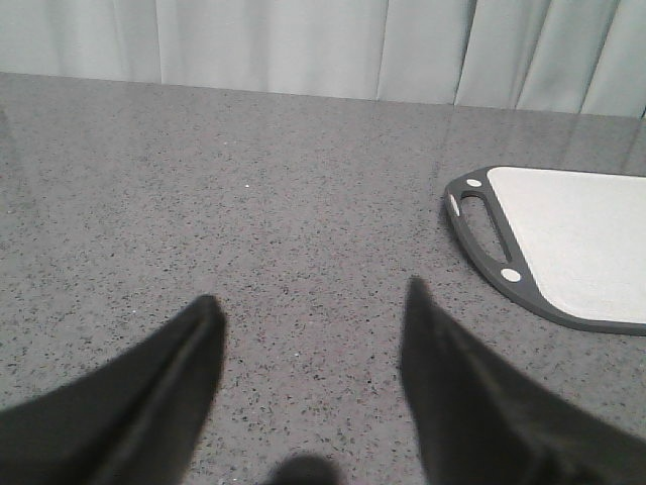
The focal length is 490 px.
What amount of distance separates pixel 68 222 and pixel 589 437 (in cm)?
44.2

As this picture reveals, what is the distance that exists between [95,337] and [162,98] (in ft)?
1.434

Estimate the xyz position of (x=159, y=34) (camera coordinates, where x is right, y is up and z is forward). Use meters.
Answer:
(-0.226, 0.255, 0.686)

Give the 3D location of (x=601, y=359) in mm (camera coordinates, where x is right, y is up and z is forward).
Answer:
(187, -94, 337)

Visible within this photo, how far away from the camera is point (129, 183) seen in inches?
19.20

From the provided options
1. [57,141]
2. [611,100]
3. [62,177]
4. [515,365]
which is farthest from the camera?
[611,100]

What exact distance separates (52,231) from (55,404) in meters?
0.391

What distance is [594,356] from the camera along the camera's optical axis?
1.115 ft

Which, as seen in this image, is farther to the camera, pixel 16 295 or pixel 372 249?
pixel 372 249

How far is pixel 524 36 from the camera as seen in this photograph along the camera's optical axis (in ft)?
2.236

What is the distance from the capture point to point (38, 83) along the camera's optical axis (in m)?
0.698

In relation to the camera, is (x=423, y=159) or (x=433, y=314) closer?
(x=433, y=314)

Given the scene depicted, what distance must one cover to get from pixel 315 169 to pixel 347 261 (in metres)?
0.162

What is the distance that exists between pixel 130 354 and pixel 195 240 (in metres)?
0.337

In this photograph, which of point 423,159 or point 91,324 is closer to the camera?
point 91,324

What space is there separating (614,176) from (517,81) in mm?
225

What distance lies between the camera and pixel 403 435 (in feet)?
0.918

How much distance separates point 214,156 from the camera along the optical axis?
548 millimetres

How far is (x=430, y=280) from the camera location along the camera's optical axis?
0.394m

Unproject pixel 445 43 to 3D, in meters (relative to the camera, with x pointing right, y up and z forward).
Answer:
(0.168, 0.243, 0.687)

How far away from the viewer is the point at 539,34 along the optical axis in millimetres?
681

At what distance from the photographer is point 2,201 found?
44.7 centimetres

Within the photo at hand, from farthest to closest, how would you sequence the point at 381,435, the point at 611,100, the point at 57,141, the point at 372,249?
the point at 611,100
the point at 57,141
the point at 372,249
the point at 381,435
